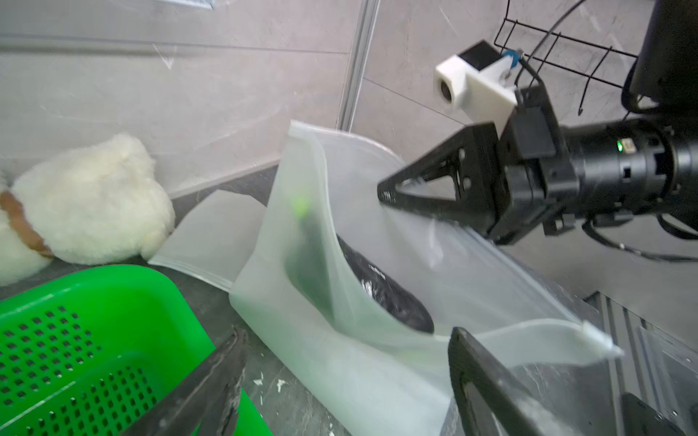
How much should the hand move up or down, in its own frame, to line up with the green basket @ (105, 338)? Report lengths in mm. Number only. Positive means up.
-137

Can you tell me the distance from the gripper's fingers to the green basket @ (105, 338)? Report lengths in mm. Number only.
303

